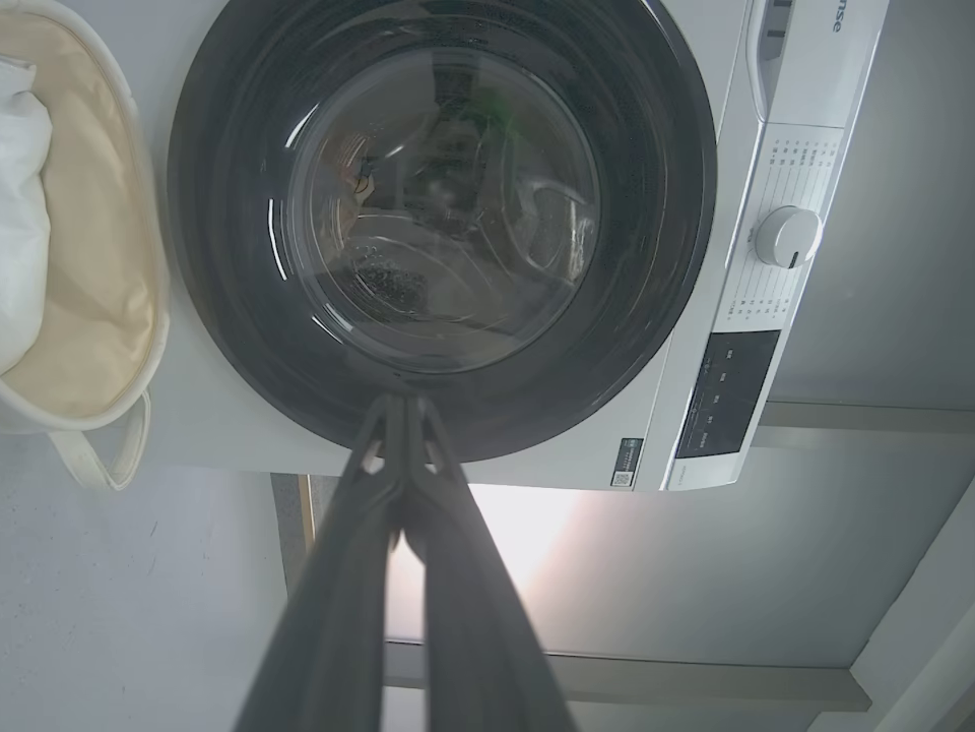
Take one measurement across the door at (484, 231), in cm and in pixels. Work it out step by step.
True size: about 48.3 cm
Edge pixels: (169, 231), (709, 231)
Size in pixels = 709 - 169 = 540 px
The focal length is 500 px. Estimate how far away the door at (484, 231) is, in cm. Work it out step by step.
Distance from the camera = focal length * true size / size in pixels = 500 * 48.3 / 540 = 44.7 cm
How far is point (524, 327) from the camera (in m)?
0.51
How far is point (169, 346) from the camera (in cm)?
56.4
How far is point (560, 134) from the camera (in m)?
0.45
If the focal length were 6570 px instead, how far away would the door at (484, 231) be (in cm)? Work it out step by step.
Distance from the camera = focal length * true size / size in pixels = 6570 * 48.3 / 540 = 587.6 cm
